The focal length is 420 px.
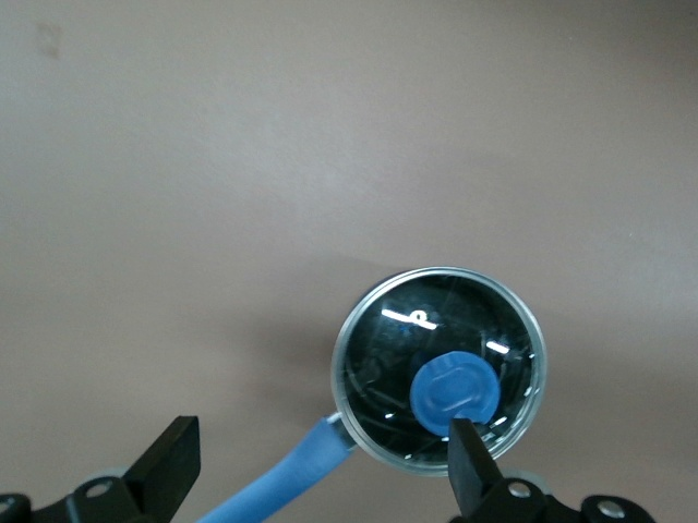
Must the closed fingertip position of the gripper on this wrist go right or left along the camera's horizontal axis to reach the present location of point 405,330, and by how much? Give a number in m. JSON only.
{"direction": "right", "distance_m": 0.055}

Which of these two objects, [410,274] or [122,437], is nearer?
[410,274]

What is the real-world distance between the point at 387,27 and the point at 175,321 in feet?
1.141

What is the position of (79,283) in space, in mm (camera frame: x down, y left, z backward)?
(17, 263, -403)

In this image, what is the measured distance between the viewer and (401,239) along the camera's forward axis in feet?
1.348

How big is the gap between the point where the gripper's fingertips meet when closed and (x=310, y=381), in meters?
0.260

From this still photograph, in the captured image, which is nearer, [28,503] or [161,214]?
[28,503]

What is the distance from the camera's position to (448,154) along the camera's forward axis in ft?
1.336

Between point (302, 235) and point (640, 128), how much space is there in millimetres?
348

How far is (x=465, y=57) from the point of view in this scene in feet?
1.319

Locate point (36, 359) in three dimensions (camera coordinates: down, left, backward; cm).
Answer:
(9.0, 30.6, -40.6)

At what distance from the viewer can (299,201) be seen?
1.330 feet

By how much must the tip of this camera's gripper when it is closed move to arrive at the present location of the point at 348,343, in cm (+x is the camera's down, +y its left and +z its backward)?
(0.0, -0.7, -17.7)

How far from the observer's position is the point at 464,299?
354 millimetres

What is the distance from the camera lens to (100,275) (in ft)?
1.323

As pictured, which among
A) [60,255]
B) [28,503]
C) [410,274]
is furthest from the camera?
[60,255]

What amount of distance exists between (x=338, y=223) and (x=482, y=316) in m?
0.157

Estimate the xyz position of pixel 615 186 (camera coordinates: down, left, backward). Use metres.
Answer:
(-0.079, -0.260, -0.414)

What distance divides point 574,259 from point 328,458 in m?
0.299

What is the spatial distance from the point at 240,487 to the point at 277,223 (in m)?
0.266

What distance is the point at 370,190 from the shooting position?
0.407 m

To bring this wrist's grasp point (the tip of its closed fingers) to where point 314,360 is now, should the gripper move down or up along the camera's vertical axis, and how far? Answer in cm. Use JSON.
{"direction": "down", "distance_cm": 3.0}

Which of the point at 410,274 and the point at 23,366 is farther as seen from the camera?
the point at 23,366

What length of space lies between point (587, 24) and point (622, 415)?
39.1cm

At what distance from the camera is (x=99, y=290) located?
404 mm

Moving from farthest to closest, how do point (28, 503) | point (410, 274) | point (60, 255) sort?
point (60, 255), point (410, 274), point (28, 503)

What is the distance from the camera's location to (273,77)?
0.398 m
